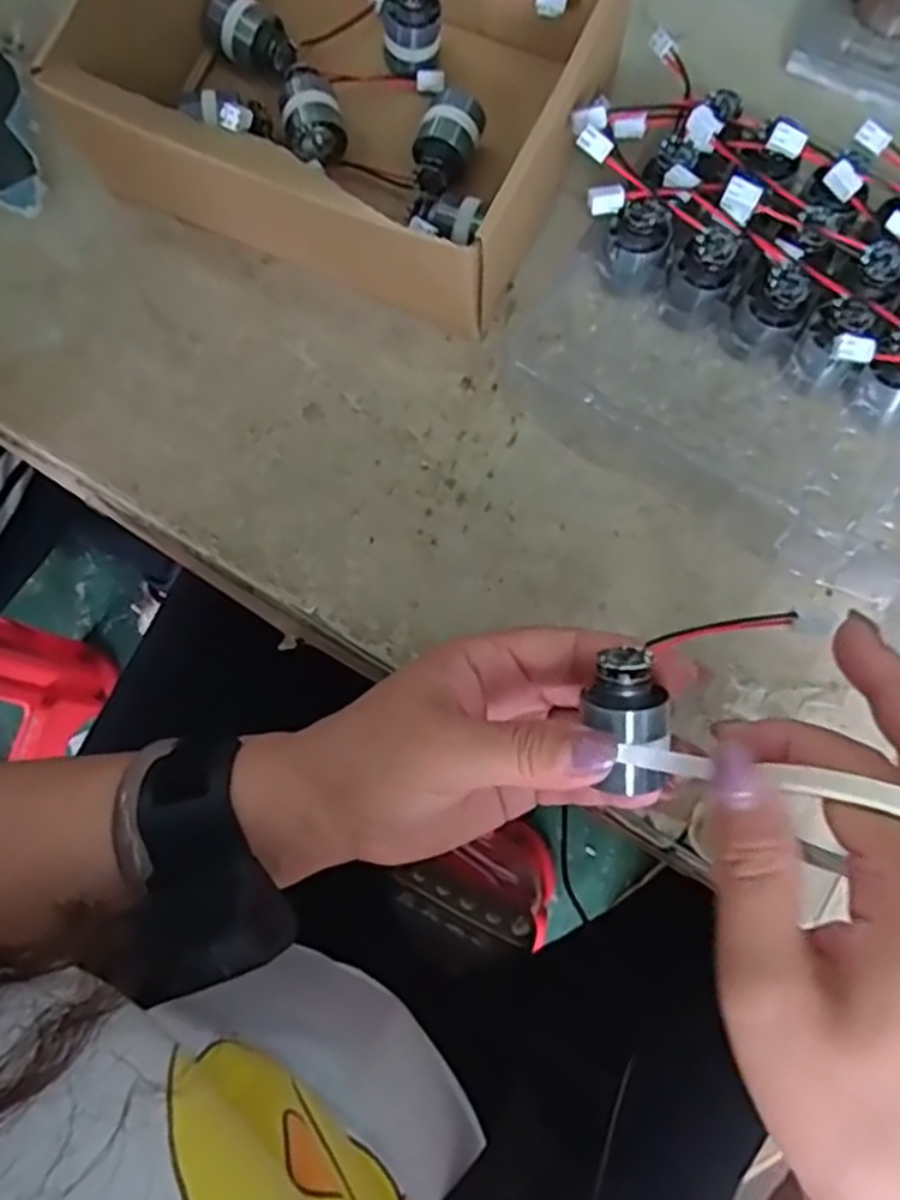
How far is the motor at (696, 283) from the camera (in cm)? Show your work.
Edge pixels: (731, 230), (670, 326)
True size ≈ 5.1 cm
Size in pixels = √((731 − 670)² + (326 − 230)²) = 114 px
Focal length ≈ 820 px
Distance = focal length × true size ÷ size in pixels = 820 × 5.1 ÷ 114 = 36.7 cm
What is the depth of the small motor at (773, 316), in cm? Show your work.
Edge pixels: (796, 262), (746, 359)
True size ≈ 4.9 cm
Size in pixels = √((796 − 746)² + (359 − 262)²) = 109 px
Distance = focal length × true size ÷ size in pixels = 820 × 4.9 ÷ 109 = 36.9 cm
